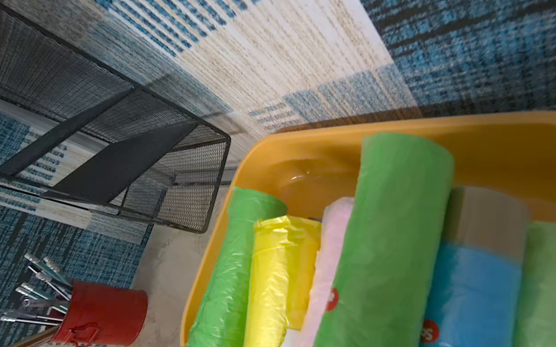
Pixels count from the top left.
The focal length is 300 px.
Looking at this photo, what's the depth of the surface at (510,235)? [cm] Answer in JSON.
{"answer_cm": 11.5}
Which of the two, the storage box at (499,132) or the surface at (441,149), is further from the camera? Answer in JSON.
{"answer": "storage box at (499,132)"}
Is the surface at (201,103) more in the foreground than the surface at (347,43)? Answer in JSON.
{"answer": false}
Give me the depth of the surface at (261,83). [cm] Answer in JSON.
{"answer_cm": 32.1}
